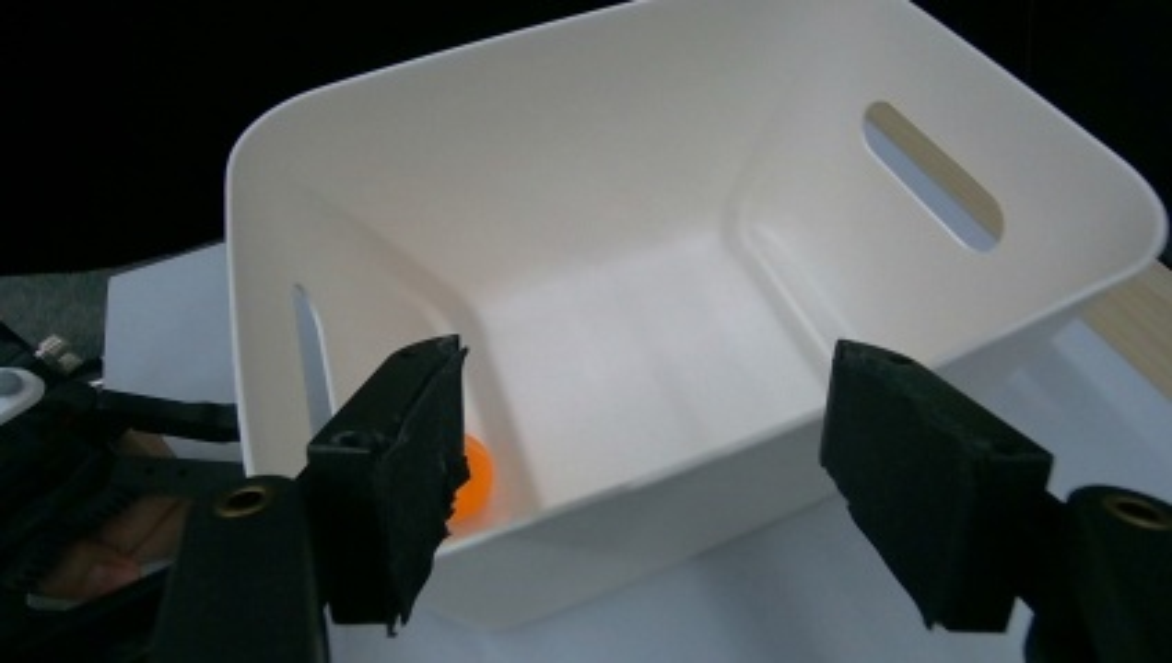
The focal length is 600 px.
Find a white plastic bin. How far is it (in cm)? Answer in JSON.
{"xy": [609, 191], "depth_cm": 31.1}
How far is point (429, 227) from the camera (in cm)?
28.7
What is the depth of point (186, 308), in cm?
35.2
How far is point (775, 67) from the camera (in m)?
0.28
